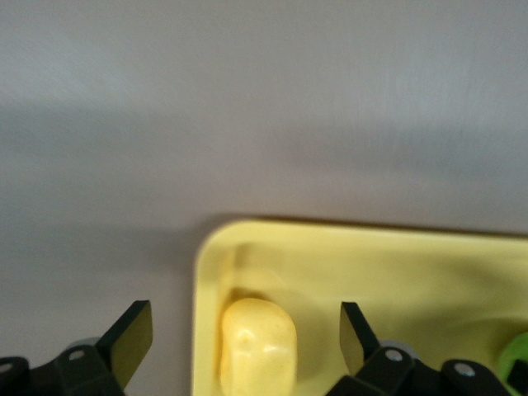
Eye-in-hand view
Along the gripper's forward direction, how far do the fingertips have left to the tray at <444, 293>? Around 3 in to go.
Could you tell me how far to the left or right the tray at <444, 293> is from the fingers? Something like 6 in right.
